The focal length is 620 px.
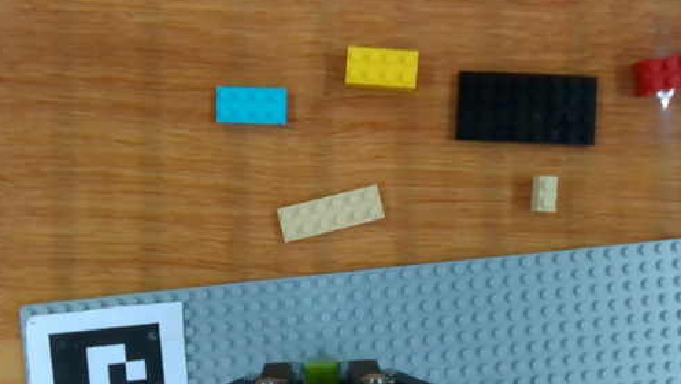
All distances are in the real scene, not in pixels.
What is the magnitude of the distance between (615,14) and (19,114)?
11.18 inches

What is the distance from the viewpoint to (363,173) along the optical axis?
0.293 meters

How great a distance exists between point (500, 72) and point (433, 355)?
0.136 metres

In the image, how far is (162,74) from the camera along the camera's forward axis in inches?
11.47

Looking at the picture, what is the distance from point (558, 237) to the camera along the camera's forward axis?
0.296 metres

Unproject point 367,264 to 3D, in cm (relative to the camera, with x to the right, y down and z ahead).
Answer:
(1.3, 3.4, 29.2)

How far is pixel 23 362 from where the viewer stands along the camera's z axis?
284mm

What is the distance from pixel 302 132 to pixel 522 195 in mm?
109

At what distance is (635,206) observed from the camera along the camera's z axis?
298 mm

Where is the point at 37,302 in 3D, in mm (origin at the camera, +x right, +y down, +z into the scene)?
(-142, 52, 286)

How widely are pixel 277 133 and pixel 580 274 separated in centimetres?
15.8

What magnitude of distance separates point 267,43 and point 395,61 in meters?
0.061

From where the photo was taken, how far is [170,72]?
29.2 cm

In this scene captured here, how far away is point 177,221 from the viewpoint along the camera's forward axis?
289 millimetres

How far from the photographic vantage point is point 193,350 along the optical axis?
11.23 inches

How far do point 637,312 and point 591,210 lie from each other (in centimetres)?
5.3

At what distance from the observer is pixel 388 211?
293 mm

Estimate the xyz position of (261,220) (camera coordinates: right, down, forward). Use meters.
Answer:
(-0.038, 0.013, 0.291)
